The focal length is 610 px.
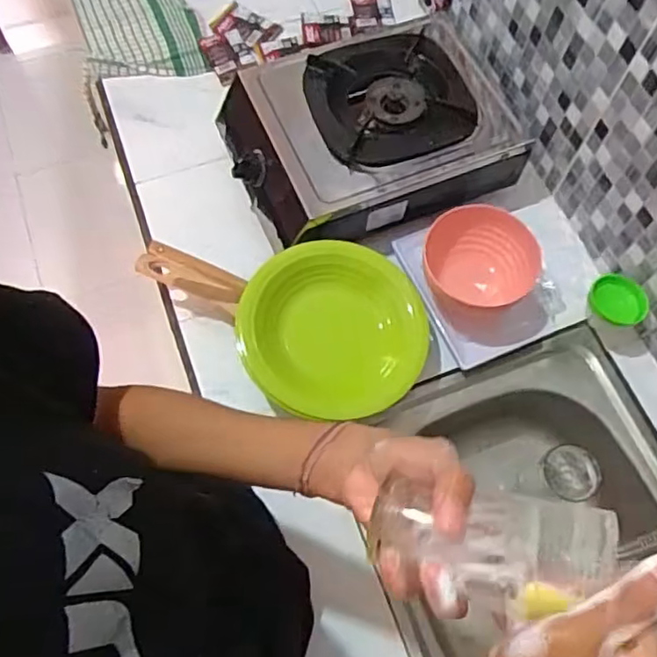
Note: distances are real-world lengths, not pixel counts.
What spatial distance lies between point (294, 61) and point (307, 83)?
4.0 centimetres

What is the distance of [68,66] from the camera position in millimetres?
1953

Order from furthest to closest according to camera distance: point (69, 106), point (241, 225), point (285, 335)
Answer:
point (69, 106) → point (241, 225) → point (285, 335)

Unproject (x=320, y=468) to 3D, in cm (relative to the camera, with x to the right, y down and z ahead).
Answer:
(-0.6, 9.7, 41.9)

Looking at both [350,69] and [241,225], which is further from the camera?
[241,225]

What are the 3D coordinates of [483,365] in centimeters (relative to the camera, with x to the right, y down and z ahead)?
(20.3, 4.9, 79.8)

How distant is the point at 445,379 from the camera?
2.622 ft

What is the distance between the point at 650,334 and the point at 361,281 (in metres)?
0.393

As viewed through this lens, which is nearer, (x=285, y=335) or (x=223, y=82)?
(x=285, y=335)

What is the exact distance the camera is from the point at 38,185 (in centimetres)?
195.7

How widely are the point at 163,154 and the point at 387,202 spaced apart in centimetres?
36.3

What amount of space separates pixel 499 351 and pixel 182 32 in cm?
73.4

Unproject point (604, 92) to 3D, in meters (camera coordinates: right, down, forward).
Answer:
(0.340, -0.290, 0.748)

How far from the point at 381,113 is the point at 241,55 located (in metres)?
0.322

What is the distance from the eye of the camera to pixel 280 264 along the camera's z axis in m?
0.768

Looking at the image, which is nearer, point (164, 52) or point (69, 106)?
point (164, 52)

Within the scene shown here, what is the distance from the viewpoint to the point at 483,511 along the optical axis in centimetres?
33.2

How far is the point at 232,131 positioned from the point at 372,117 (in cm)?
21.2

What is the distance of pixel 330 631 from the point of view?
0.675 m

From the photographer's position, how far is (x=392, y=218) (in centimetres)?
84.6

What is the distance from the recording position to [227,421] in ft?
1.555

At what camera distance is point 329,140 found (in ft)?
2.668

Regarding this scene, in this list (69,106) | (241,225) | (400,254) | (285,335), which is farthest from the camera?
(69,106)
